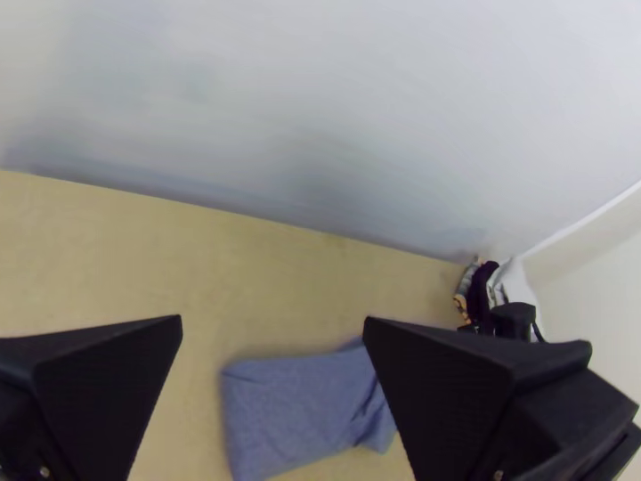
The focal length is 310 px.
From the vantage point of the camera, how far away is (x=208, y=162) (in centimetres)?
46.1

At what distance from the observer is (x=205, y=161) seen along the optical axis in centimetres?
45.8

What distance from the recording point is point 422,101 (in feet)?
1.308

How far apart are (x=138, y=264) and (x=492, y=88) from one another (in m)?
0.562

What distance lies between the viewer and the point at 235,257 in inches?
16.62

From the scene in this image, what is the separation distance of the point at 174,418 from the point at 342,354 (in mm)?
253

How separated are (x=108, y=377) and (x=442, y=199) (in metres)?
0.673

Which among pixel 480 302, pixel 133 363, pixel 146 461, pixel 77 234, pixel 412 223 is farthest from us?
pixel 412 223

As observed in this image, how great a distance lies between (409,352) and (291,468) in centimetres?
36.8

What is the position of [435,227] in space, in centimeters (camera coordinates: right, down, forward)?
(29.5, -3.3, 74.4)

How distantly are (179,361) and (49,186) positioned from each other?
1.016ft

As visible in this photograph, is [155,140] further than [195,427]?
Yes

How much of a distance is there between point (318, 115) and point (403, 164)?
0.625 ft

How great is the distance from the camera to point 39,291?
0.250 meters

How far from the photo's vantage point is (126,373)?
6.1 centimetres

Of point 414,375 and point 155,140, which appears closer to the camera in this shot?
point 414,375

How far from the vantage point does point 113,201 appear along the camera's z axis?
35.3 centimetres

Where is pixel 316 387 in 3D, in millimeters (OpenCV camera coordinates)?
(0, 202, 392)

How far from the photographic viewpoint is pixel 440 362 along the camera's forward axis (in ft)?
0.224

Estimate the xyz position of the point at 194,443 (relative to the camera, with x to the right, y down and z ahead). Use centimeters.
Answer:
(-13.9, 24.1, 28.3)

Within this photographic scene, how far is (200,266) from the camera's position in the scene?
388 millimetres

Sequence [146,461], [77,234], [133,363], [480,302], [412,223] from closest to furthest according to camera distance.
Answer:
[133,363] < [146,461] < [77,234] < [480,302] < [412,223]

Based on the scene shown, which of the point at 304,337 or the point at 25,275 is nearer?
the point at 25,275
